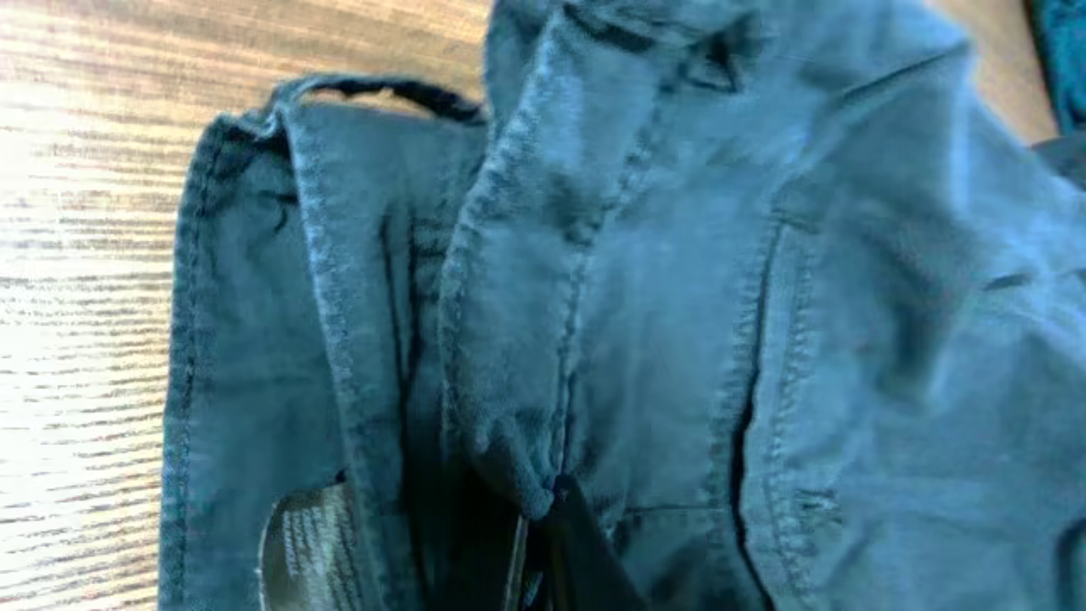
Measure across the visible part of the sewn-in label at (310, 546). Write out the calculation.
Real span ≈ 1.6 cm
Edges: (260, 546), (355, 546)
Span in pixels = 355 - 260 = 95 px
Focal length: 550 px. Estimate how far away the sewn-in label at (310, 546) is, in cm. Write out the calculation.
Depth = focal length * real span / span in pixels = 550 * 1.6 / 95 = 9.3 cm
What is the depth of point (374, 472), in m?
0.101
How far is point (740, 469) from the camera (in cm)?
15.1
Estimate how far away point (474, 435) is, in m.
0.106
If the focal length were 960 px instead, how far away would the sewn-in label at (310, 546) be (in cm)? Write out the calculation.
Depth = focal length * real span / span in pixels = 960 * 1.6 / 95 = 16.2 cm
